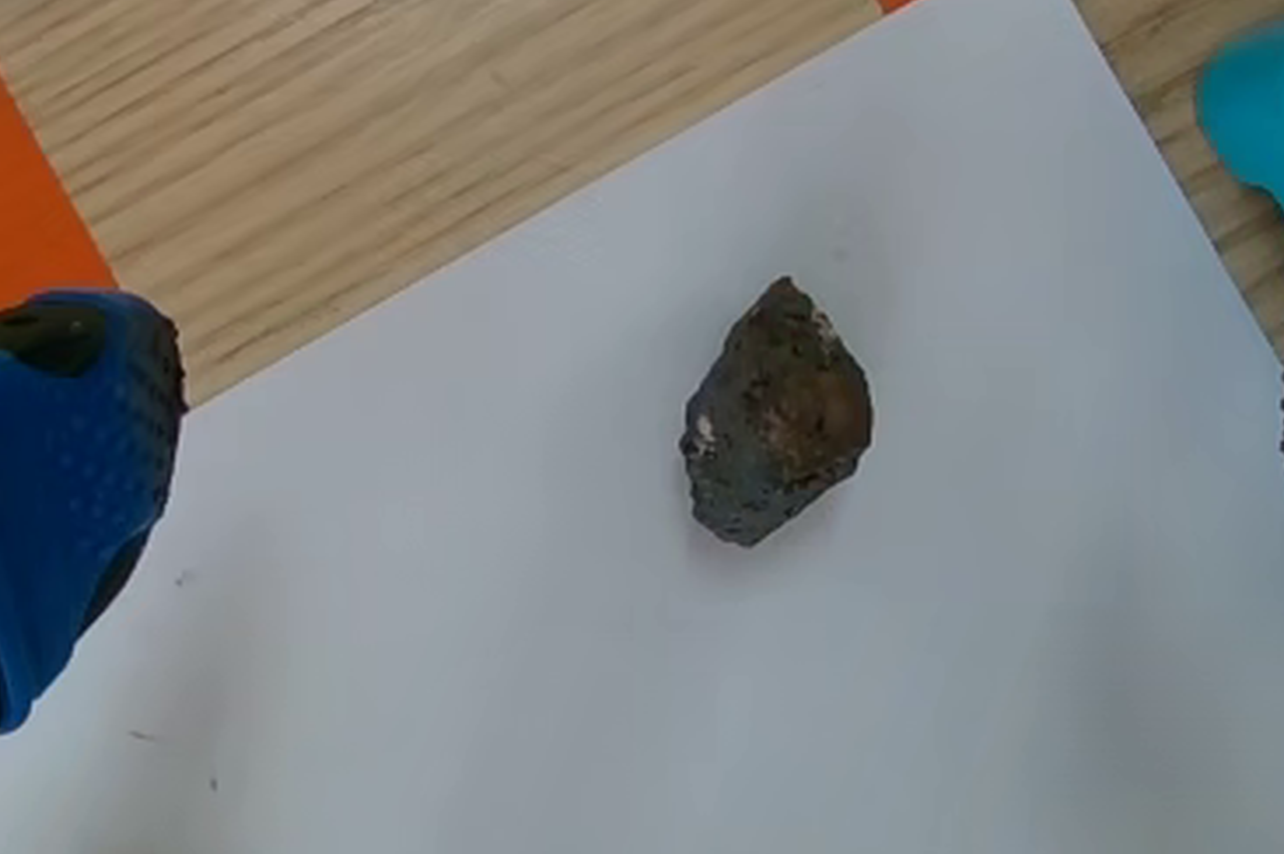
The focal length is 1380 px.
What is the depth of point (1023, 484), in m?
0.17
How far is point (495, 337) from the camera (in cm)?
16.3
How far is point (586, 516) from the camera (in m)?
0.16
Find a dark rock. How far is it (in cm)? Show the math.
Pixel: (778, 407)
Opposite edges: (689, 501), (845, 345)
Size in the image = √((845 - 689)² + (501 - 345)²) = 221 px
Actual size ≈ 2.5 cm
Depth = focal length · actual size / size in the image = 1380 · 2.5 / 221 = 15.6 cm
